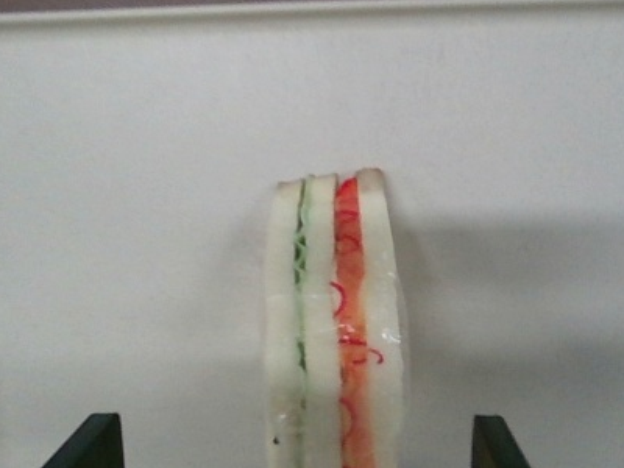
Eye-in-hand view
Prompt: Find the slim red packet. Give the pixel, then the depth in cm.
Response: This image doesn't seem to have a slim red packet in it.

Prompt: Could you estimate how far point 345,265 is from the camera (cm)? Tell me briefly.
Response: In this image, the depth of point 345,265 is roughly 23.3 centimetres.

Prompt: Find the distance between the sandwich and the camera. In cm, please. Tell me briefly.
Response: The sandwich is at a depth of 21.7 centimetres.

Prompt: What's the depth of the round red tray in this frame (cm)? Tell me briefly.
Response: I can't tell, because I don't see any round red tray.

